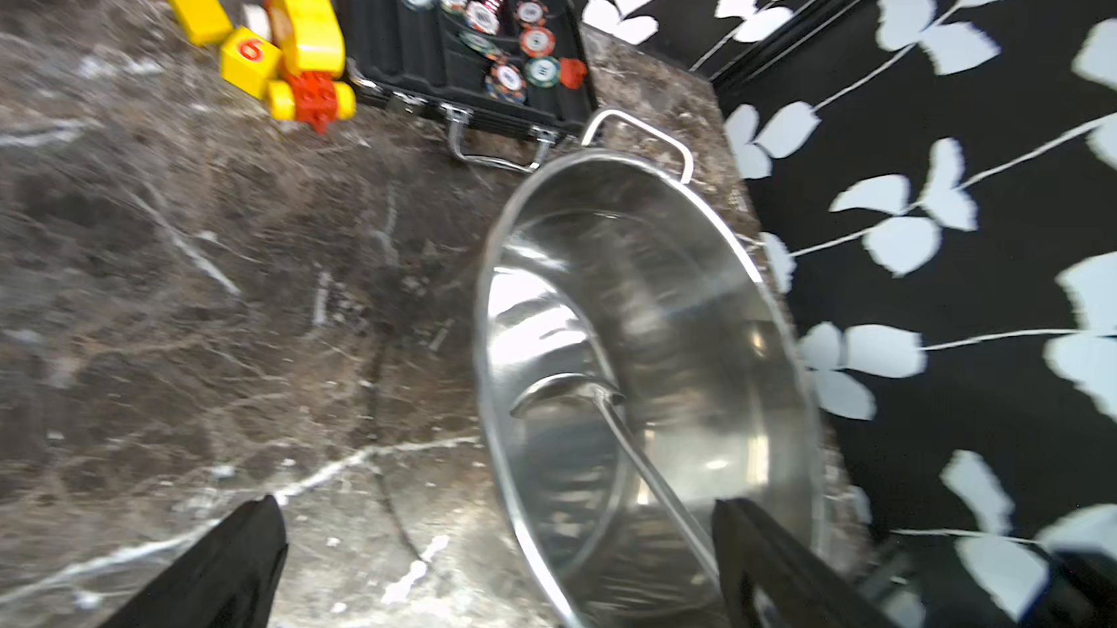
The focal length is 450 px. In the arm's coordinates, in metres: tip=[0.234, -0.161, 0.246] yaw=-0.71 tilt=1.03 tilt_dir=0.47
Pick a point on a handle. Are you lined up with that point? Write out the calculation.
Handle: pixel (584, 386)
Going straight down, the gripper lands at: (292, 503)
Error right in the picture ~ 0.230 m
Error up in the picture ~ 0.088 m
Picture right, in the arm's axes = (cos(yaw), sin(yaw)) = (cos(-0.71), sin(-0.71)) = (0.758, -0.652)
Picture up, in the arm's axes = (-sin(yaw), cos(yaw)) = (0.652, 0.758)
Move = error right * picture right + error up * picture up = 0.230 * (0.758, -0.652) + 0.088 * (0.652, 0.758) = (0.232, -0.083) m
Target = tip + move = (0.234, -0.161) + (0.232, -0.083) = (0.466, -0.244) m
Length of the move = sqrt(0.232**2 + (-0.083)**2) = 0.246 m
Lined up (within 0.02 m)? 0.246 >= 0.02, so no
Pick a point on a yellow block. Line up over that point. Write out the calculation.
Yellow block: pixel (203, 18)
Going straight down, the gripper lands at: (292, 503)
Error right in the picture ~ -0.122 m
Error up in the picture ~ 0.304 m
Picture right, in the arm's axes = (cos(yaw), sin(yaw)) = (cos(-0.71), sin(-0.71)) = (0.758, -0.652)
Picture up, in the arm's axes = (-sin(yaw), cos(yaw)) = (0.652, 0.758)
Move = error right * picture right + error up * picture up = -0.122 * (0.758, -0.652) + 0.304 * (0.652, 0.758) = (0.106, 0.310) m
Target = tip + move = (0.234, -0.161) + (0.106, 0.310) = (0.340, 0.149) m
Length of the move = sqrt(0.106**2 + 0.310**2) = 0.328 m
Already lined up (within 0.02 m)? 0.328 >= 0.02, so no
